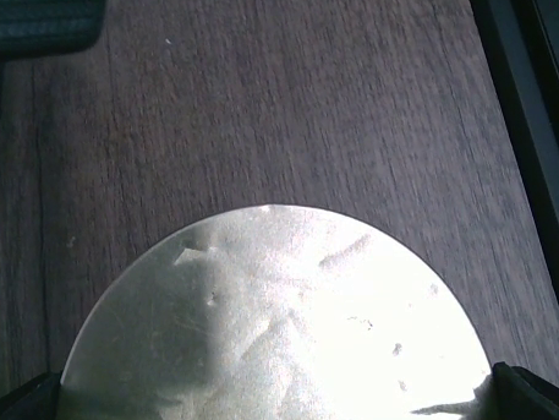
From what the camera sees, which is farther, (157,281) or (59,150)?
(59,150)

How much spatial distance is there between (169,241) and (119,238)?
88 mm

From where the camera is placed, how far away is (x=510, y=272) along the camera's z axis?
168mm

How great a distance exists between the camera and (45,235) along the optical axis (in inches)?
6.83

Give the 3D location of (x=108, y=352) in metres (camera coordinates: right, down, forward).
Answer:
(-0.031, 0.026, 0.087)

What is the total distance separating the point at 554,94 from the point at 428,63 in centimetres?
4.9

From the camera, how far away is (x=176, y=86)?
0.187m

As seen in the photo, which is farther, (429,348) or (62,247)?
(62,247)

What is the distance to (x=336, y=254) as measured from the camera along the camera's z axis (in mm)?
93

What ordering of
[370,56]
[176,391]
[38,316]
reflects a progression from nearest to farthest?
1. [176,391]
2. [38,316]
3. [370,56]

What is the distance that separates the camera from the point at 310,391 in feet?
0.281

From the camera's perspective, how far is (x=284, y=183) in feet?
0.580

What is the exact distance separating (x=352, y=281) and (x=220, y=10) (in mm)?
145

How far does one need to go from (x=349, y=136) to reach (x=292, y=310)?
105mm

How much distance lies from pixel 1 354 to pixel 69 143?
0.079 metres

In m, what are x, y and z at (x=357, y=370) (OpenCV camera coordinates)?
(0.014, 0.029, 0.087)

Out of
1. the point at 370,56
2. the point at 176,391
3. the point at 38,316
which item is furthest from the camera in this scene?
the point at 370,56

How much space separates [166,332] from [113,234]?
0.311 feet

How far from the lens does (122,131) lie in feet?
0.600

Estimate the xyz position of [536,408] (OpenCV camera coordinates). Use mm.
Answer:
(42, 32, 76)

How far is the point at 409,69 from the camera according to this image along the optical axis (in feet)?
0.616

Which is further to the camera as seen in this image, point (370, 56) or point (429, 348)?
point (370, 56)

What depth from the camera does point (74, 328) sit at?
0.541 ft
